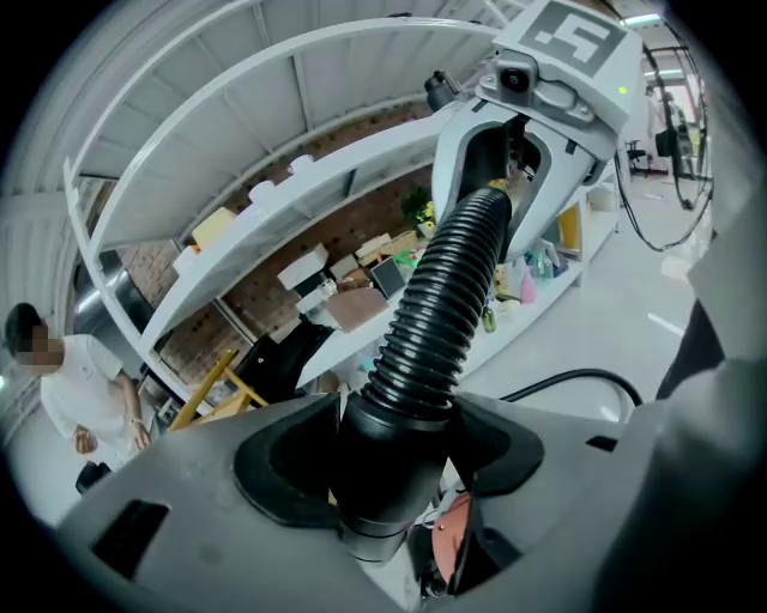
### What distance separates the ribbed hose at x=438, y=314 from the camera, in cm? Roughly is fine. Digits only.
9

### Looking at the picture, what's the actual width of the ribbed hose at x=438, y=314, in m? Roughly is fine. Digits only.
0.04

